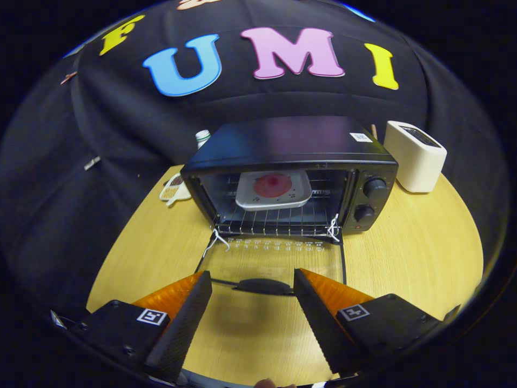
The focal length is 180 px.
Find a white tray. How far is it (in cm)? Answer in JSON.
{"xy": [251, 201], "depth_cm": 33.4}
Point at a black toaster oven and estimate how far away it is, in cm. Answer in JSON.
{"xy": [289, 176], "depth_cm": 36.7}
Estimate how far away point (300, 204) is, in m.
0.305
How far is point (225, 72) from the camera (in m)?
0.492
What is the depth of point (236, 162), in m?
0.234
